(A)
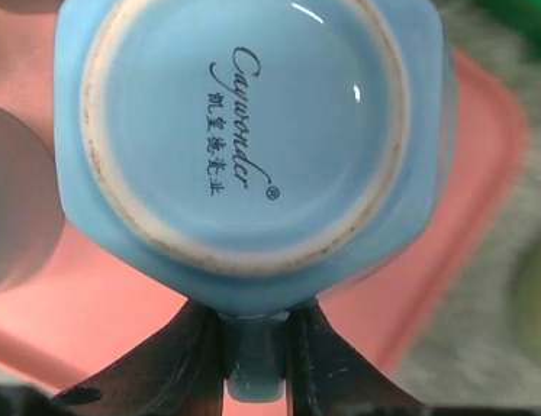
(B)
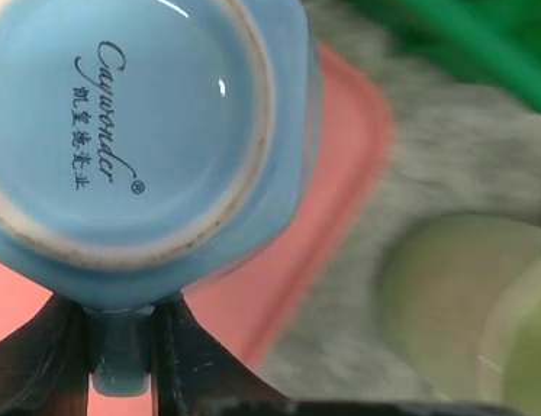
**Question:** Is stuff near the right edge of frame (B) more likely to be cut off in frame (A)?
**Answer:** Yes.

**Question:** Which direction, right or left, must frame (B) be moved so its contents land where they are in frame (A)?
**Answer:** Right.

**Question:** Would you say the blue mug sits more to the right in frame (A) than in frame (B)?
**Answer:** Yes.

